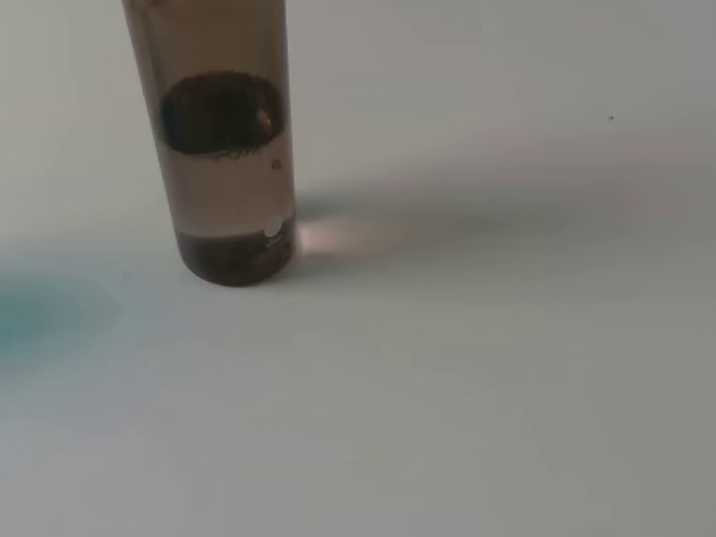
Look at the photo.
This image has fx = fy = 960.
(1) At what distance from the camera does the point at x=394, y=371 appear?
Solution: 0.450 m
(2) Where along the depth axis is the bottle at x=212, y=109, counting from the camera?
Solution: 0.399 m
(3) How far would I have to move to get from the bottle at x=212, y=109 to the white table at x=516, y=348 in a straight line?
Solution: 0.182 m
(4) Checking: how far is the point at x=82, y=161 from the point at x=394, y=371?
Solution: 0.224 m
(5) How far is the white table at x=516, y=348 from me, looking through this camera?
Solution: 0.461 m
(6) How far is the point at x=82, y=161 from where the picture was taken?
Solution: 0.542 m
(7) How far off is the point at x=329, y=428 from whoever took this picture?
Solution: 0.429 m
(8) Going by depth from the camera, is the point at x=342, y=13 the nearer one relative to the point at x=674, y=214? Answer yes or no.
Solution: No
